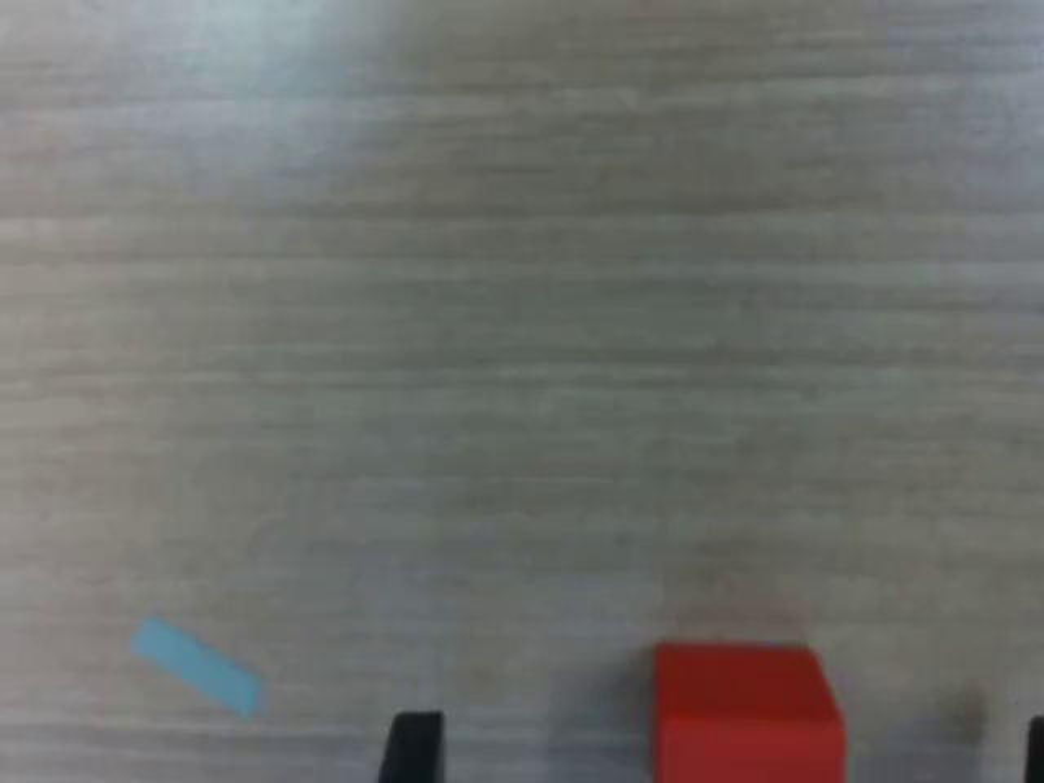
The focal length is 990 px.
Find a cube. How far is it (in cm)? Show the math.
Pixel: (747, 713)
Edge pixels: (658, 712), (839, 712)
Size in the image = 839 - 658 = 181 px
Physical size ≈ 2.5 cm
Depth = focal length · physical size / size in the image = 990 · 2.5 / 181 = 13.7 cm
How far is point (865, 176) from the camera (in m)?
0.147
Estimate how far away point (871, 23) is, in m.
0.143
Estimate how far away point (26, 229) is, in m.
0.160
